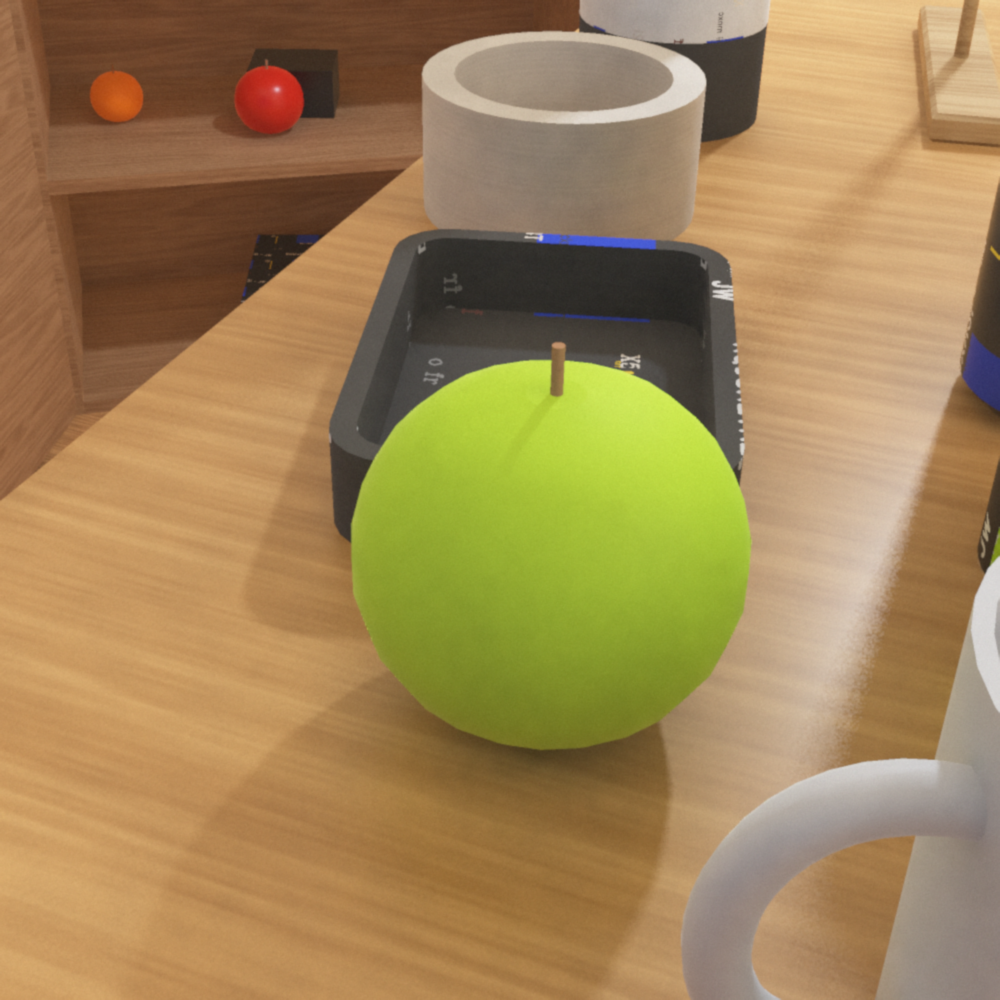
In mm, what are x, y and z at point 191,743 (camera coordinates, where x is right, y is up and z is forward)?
(-64, -50, 305)

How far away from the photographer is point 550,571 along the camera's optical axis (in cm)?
25.9

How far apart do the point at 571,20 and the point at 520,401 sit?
1598 mm

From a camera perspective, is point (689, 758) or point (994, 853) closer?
point (994, 853)

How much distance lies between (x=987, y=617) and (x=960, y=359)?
247mm

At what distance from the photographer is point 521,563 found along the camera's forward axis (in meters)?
0.260

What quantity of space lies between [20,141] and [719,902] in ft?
4.920

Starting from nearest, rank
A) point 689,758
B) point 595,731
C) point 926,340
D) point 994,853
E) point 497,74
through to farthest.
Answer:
1. point 994,853
2. point 595,731
3. point 689,758
4. point 926,340
5. point 497,74

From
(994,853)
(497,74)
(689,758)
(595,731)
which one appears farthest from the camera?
(497,74)

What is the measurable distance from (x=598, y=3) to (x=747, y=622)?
0.326 m

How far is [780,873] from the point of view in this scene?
0.192 meters

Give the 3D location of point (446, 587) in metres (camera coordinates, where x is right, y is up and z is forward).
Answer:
(-0.010, -0.016, 0.265)

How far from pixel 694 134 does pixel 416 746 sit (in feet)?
0.910

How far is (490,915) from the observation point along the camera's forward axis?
0.883 ft

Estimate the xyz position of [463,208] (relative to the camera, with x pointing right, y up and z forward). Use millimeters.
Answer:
(-12, 99, 503)

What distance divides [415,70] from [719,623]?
1744mm

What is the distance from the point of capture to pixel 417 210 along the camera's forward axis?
1.749 feet

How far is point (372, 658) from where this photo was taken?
0.328 meters

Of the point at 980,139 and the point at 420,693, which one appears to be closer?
the point at 420,693

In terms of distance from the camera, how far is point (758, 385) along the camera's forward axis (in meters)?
0.432

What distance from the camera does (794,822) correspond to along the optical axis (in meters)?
0.190

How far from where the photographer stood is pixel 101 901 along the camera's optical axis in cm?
27.0

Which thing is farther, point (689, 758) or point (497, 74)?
point (497, 74)
